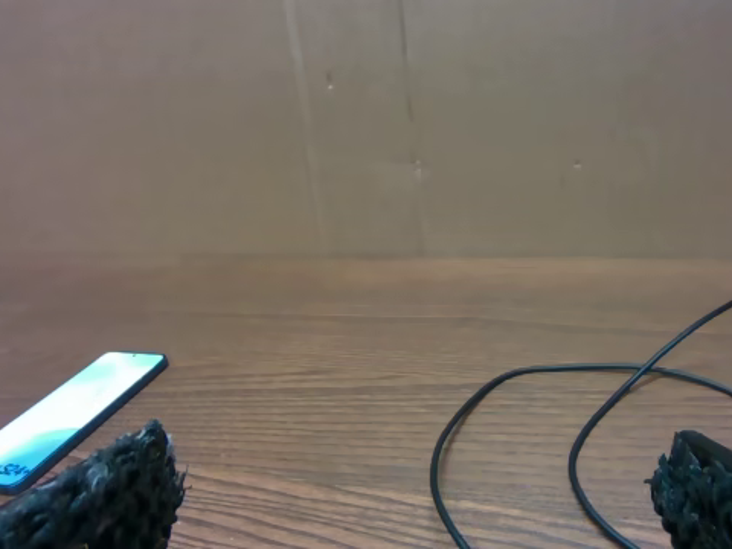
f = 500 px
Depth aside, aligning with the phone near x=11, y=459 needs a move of 310 millimeters left and 205 millimeters down.
